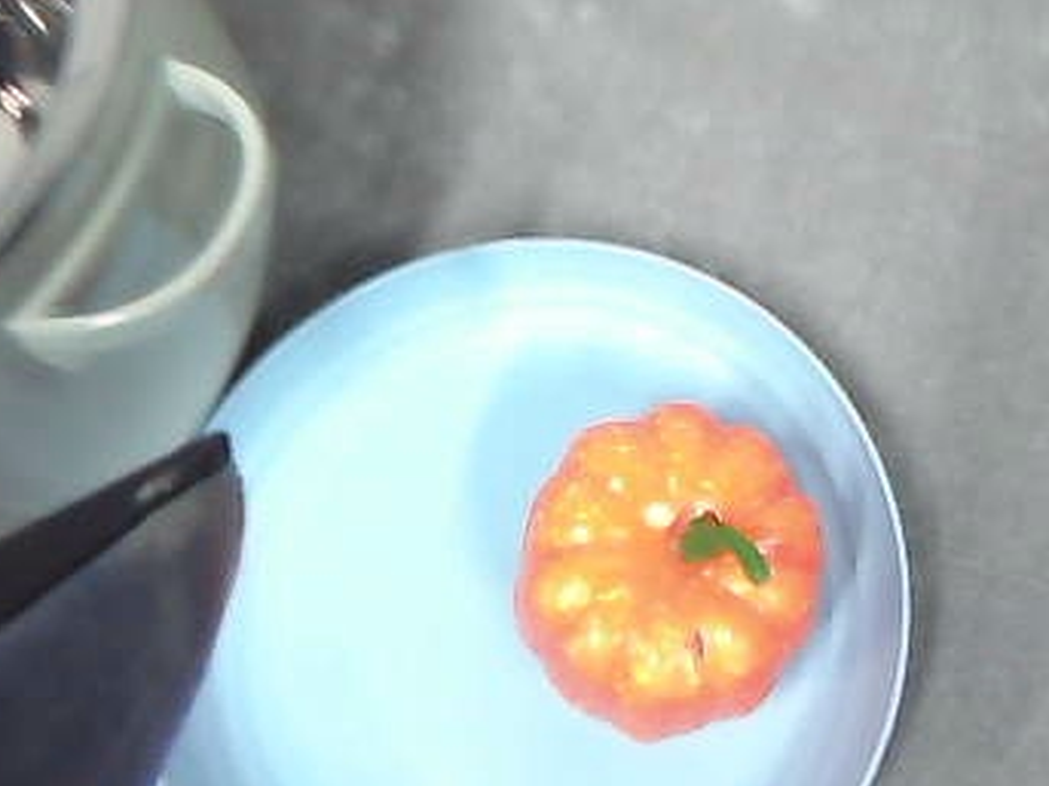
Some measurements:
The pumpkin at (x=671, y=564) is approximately 7.3cm in width.
